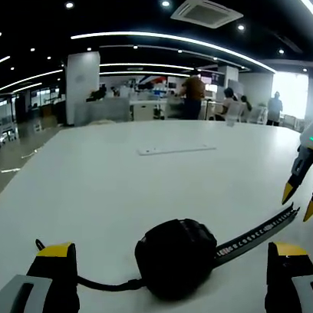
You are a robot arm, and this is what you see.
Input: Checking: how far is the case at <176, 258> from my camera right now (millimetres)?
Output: Roughly 120 millimetres.
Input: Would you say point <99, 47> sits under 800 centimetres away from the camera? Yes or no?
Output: Yes.
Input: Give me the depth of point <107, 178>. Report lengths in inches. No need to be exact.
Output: Estimated at 15 inches.
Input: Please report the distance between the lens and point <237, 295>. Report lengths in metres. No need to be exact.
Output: The camera is 0.12 metres from point <237, 295>.
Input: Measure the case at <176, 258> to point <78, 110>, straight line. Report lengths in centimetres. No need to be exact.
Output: ~131 centimetres
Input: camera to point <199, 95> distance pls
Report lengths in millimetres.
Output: The camera is 3150 millimetres from point <199, 95>.
